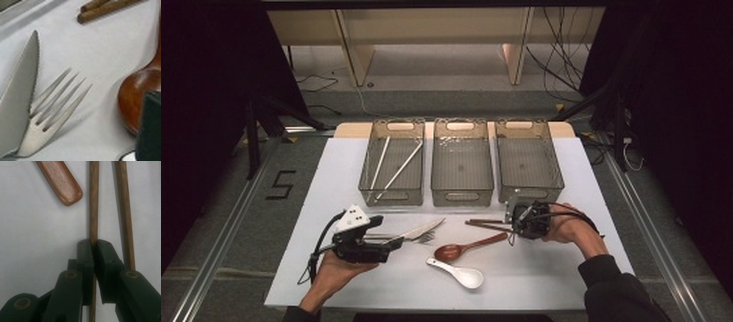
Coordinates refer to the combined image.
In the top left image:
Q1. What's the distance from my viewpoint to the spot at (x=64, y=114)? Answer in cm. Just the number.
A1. 20.9

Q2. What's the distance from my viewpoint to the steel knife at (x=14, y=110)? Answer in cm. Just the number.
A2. 19.3

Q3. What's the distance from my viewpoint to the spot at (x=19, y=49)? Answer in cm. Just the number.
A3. 24.1

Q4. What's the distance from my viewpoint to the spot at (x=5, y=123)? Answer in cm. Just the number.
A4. 18.4

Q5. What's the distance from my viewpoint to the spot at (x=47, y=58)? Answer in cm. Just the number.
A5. 24.4

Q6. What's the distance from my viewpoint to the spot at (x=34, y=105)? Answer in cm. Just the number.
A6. 20.8

